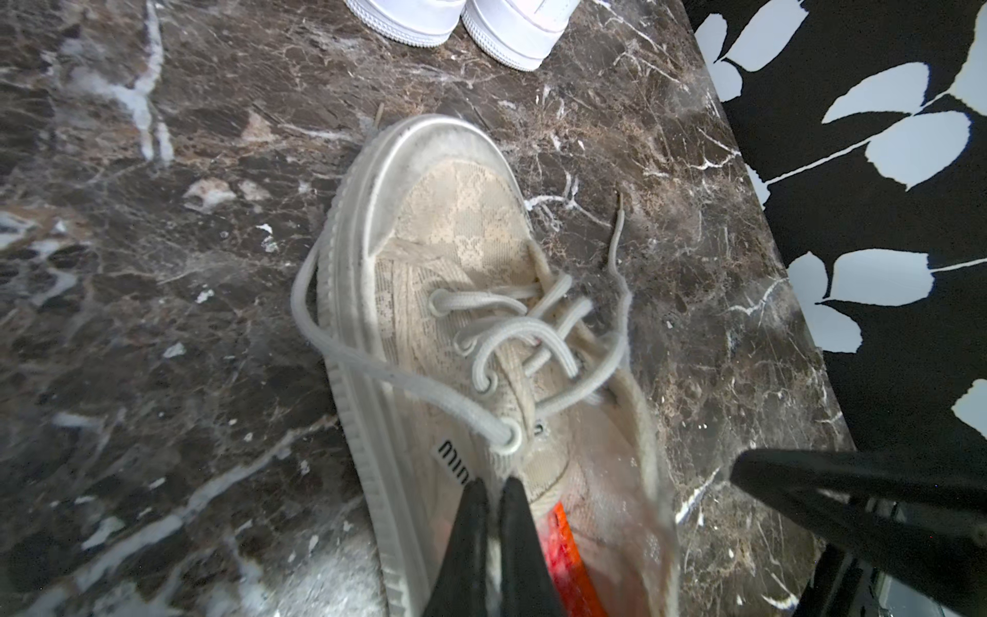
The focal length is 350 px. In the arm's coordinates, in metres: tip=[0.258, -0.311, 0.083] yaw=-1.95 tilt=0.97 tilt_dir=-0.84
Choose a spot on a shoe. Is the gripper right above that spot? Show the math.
Shoe: pixel (478, 384)
Going straight down, the gripper lands at: (456, 488)
Error right in the picture ≈ -0.006 m (measured parallel to the ground, though from here the point appears right of the landing spot)
Error up in the picture ≈ 0.027 m
Picture right, in the arm's axes = (cos(yaw), sin(yaw)) = (cos(-1.95), sin(-1.95)) = (-0.370, -0.929)
Picture up, in the arm's axes = (-sin(yaw), cos(yaw)) = (0.929, -0.370)
Move = error right · picture right + error up · picture up = -0.006 · (-0.370, -0.929) + 0.027 · (0.929, -0.370) = (0.027, -0.004) m
New position = tip + move = (0.258, -0.311) + (0.027, -0.004) = (0.285, -0.315) m
Length of the move = √(0.027² + (-0.004)²) = 0.027 m
Lined up (within 0.02 m)? 0.027 ≥ 0.02, so no
